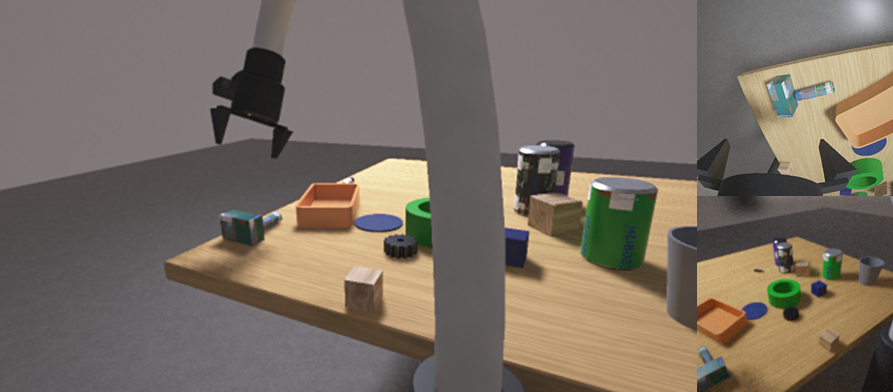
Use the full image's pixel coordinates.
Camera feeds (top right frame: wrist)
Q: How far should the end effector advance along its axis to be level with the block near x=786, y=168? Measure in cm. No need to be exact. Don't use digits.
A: fourteen centimetres
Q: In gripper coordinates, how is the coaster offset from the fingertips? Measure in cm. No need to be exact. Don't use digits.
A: twenty-two centimetres to the right, then thirteen centimetres down, then seven centimetres forward
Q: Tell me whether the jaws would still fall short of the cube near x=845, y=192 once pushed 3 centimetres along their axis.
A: yes
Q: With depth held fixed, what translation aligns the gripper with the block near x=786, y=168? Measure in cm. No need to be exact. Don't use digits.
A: two centimetres to the right, then twenty-six centimetres down
